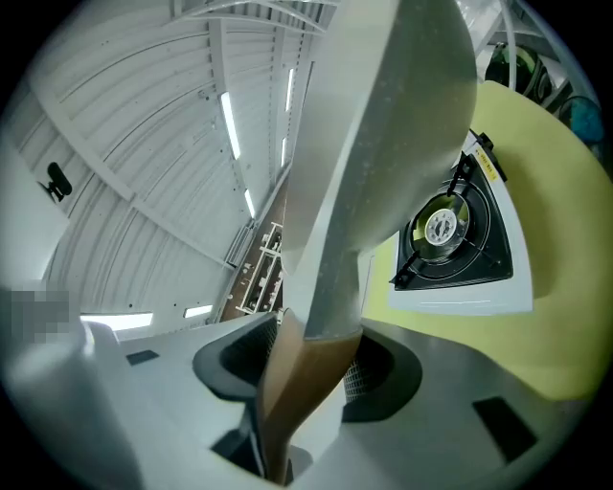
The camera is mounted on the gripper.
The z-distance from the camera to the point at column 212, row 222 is 3.0 m.
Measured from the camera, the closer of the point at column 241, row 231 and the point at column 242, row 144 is the point at column 242, row 144.
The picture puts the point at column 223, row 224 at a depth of 3.5 m.
